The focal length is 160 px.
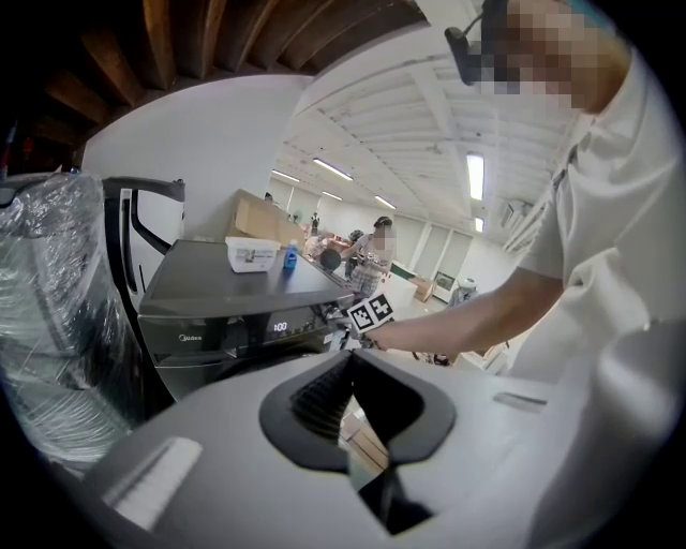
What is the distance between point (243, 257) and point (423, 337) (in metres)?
0.52

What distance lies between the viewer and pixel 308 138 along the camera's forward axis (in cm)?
286.8

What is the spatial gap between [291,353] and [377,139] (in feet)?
10.32

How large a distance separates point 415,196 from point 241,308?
190.01 inches

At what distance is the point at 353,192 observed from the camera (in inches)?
201.65

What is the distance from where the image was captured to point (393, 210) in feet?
17.60

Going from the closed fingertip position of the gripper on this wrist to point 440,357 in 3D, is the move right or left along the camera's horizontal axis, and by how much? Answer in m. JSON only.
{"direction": "right", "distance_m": 1.362}

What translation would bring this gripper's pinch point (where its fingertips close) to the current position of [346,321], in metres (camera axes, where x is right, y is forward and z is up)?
(-0.006, 0.309, -0.077)

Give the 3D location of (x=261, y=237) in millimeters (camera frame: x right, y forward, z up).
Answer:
(-548, 961, 224)

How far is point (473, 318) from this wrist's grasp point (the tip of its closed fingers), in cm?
27.6

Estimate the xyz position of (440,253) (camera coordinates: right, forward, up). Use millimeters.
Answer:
(3098, 4881, 613)

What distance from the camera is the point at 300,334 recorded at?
43.8cm

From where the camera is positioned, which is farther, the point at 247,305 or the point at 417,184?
the point at 417,184

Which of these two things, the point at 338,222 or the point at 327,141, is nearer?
the point at 327,141

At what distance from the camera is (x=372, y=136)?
220.1 cm

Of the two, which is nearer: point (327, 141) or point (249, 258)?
point (249, 258)

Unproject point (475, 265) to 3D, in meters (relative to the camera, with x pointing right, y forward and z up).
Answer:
(3.919, 4.139, 0.205)

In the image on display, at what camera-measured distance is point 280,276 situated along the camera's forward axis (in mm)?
533

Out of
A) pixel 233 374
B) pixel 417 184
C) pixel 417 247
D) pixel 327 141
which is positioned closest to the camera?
pixel 233 374

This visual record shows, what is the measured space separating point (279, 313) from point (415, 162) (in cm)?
331.3

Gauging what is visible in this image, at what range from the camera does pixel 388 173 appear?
3.33 metres

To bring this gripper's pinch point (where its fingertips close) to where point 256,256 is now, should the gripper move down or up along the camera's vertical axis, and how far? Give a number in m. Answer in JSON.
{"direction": "up", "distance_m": 0.102}

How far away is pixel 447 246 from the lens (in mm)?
4768

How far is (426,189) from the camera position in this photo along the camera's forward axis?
132.62 inches

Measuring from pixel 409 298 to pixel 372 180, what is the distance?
3.30m

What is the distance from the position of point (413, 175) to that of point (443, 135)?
1.58 metres

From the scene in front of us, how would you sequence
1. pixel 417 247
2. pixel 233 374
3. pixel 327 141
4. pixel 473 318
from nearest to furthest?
pixel 473 318 → pixel 233 374 → pixel 327 141 → pixel 417 247
